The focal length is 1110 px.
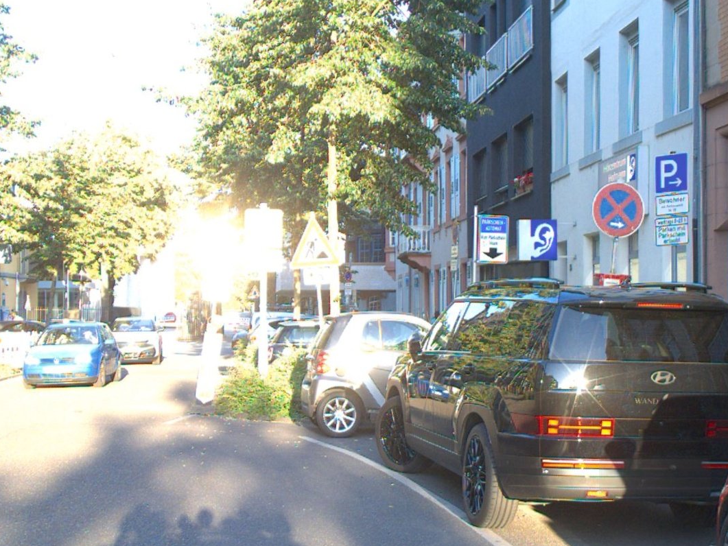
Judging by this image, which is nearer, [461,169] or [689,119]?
[689,119]

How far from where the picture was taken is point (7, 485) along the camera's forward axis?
9606 mm

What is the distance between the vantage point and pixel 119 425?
15377 mm

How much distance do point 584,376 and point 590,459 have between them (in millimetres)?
531

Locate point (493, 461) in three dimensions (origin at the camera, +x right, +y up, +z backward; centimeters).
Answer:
(91, -126, -777)

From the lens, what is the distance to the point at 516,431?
294 inches

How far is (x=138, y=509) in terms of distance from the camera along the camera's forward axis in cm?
855

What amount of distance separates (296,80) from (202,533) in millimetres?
12136

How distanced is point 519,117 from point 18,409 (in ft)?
45.8

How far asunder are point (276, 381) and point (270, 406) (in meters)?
0.81

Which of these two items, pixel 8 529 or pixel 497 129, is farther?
pixel 497 129

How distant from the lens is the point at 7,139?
89.7 ft

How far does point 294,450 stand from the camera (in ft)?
40.4

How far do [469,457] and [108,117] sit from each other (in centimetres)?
6726

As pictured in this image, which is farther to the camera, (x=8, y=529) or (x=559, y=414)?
(x=8, y=529)

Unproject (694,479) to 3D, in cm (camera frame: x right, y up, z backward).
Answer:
(216, -128, -723)

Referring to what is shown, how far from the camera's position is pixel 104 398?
2112 centimetres

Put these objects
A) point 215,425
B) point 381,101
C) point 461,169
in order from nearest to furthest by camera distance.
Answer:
point 215,425
point 381,101
point 461,169

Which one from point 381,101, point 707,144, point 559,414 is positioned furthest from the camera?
point 381,101

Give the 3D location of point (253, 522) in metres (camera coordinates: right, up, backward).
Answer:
(-0.81, -1.74, -8.04)

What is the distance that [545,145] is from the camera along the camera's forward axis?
24842mm

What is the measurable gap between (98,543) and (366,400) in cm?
701

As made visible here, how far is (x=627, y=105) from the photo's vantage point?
66.8 ft
